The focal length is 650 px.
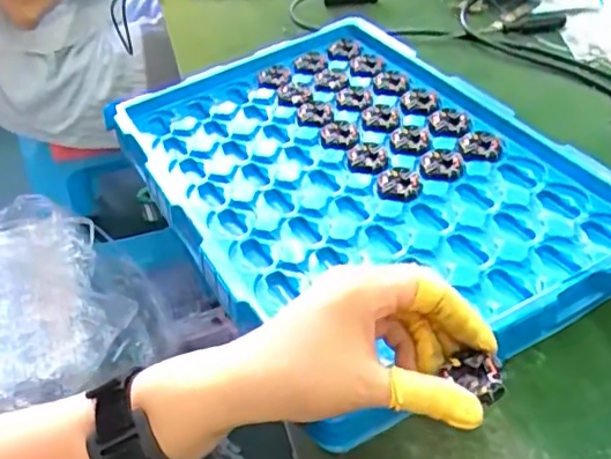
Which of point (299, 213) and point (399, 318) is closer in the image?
point (399, 318)

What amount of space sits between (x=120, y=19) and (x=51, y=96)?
7.38 inches

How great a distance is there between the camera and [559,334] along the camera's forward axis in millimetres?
400

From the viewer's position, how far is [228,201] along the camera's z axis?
49.4 centimetres

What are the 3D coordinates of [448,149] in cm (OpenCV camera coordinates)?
(11.1, -6.2, 51.6)

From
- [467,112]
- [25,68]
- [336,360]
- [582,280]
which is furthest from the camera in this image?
[25,68]

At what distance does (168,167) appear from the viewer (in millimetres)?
525

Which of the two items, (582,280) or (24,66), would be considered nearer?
(582,280)

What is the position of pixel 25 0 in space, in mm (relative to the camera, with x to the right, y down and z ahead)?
(-384, -315, 862)

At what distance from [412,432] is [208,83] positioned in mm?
368

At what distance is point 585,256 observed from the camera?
431 millimetres

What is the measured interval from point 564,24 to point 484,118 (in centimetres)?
20.2

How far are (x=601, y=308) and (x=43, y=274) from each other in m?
0.685

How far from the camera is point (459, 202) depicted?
47.5cm

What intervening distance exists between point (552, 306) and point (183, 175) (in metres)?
0.291

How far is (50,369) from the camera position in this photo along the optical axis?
79.3 cm

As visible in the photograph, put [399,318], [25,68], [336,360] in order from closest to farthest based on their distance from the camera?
1. [336,360]
2. [399,318]
3. [25,68]

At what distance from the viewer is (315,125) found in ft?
1.814

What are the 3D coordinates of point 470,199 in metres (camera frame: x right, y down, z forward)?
(0.118, -0.022, 0.477)

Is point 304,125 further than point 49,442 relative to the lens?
Yes

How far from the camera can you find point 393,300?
0.327m

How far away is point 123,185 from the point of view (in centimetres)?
154.0

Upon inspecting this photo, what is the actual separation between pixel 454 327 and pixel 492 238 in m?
0.129
